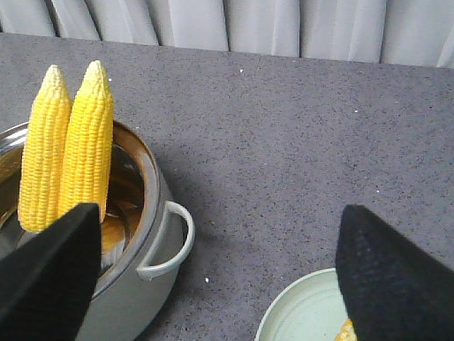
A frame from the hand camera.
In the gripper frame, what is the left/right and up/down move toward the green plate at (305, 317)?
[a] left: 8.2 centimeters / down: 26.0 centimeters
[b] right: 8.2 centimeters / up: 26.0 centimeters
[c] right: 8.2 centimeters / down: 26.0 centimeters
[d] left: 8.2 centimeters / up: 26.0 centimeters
c
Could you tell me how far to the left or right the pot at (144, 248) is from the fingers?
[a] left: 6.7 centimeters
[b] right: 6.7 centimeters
a
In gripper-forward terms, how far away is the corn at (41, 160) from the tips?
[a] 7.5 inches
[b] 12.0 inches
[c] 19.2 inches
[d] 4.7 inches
b
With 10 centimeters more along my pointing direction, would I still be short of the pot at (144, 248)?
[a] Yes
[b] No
a
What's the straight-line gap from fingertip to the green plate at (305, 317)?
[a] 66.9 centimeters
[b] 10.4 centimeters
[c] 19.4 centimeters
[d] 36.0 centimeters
d
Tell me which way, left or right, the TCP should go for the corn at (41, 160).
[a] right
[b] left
b
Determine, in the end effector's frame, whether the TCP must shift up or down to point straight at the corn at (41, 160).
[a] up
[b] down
b
